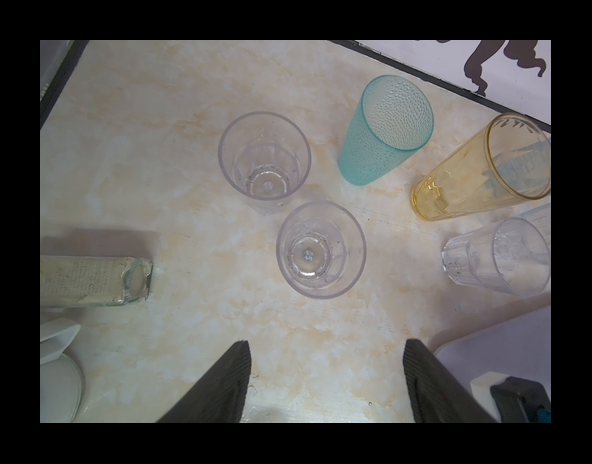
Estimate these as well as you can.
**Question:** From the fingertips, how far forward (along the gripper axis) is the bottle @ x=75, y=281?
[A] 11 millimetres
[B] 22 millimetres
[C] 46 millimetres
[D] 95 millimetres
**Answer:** D

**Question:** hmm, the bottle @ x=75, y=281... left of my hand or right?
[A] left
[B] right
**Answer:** A

